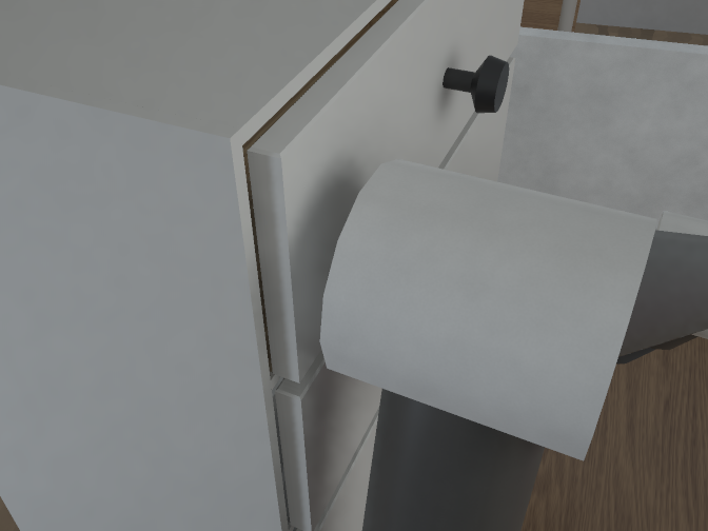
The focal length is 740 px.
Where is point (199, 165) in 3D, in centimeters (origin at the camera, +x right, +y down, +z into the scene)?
(-4.8, -3.1, 22.5)

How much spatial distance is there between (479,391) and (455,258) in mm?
41

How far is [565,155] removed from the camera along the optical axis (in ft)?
2.78

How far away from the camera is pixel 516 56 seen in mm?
793

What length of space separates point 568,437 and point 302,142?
0.395ft

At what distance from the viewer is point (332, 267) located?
0.23m

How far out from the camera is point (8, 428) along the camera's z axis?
429 mm

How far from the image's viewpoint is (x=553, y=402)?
21.7cm

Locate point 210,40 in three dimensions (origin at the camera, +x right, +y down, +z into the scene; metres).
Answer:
(-0.052, -0.082, 0.266)

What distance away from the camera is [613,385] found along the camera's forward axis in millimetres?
892

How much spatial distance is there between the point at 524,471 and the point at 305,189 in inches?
4.89

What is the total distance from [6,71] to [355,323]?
0.490ft

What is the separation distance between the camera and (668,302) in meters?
0.33

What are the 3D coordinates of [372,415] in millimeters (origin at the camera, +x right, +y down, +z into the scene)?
(10, 84, 416)

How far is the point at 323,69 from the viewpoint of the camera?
0.49m

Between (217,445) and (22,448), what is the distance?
0.18 meters

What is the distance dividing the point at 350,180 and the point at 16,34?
0.14 metres

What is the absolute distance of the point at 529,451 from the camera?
10.12 inches
